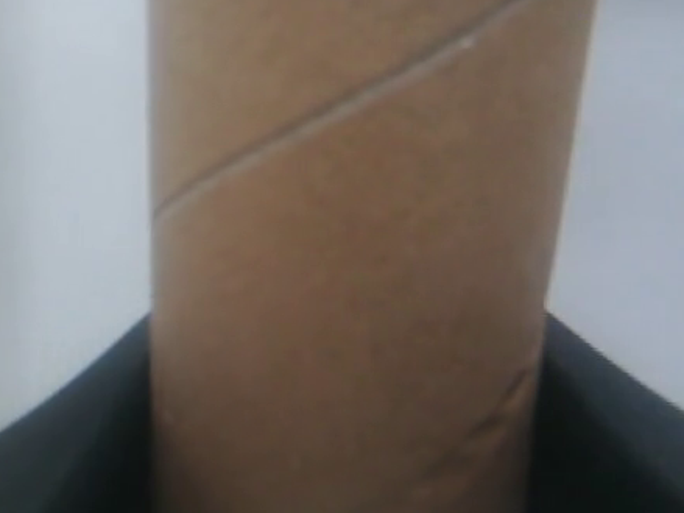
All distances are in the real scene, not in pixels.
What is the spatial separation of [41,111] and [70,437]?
0.120 metres

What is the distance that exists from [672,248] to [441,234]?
0.096 meters

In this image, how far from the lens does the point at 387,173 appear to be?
2.95 inches

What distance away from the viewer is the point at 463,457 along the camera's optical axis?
7.5 centimetres

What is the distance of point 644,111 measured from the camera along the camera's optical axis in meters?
0.148

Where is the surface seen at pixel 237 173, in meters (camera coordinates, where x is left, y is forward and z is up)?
(0.011, 0.077, 0.008)

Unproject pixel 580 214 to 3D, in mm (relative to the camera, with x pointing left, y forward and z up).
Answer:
(-49, 158, 9)

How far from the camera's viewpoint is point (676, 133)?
0.148 m

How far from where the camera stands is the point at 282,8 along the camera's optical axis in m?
0.071

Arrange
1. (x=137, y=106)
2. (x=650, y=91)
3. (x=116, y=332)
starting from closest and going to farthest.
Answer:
1. (x=650, y=91)
2. (x=137, y=106)
3. (x=116, y=332)

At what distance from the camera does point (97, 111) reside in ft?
0.587

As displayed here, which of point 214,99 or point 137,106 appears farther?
point 137,106

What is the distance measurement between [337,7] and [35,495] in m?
0.053

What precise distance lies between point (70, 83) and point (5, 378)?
3.34 inches

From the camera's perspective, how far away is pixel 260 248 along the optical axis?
0.079 metres

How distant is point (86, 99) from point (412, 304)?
126mm

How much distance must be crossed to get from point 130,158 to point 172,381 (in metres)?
0.102

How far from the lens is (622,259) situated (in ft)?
0.523

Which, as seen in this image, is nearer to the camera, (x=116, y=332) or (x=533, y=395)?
(x=533, y=395)

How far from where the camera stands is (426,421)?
0.273 feet

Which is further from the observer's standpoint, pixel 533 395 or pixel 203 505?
pixel 533 395

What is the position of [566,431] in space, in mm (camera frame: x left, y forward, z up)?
(-26, 91, -20)

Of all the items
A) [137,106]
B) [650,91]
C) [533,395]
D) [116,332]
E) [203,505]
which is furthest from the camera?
[116,332]
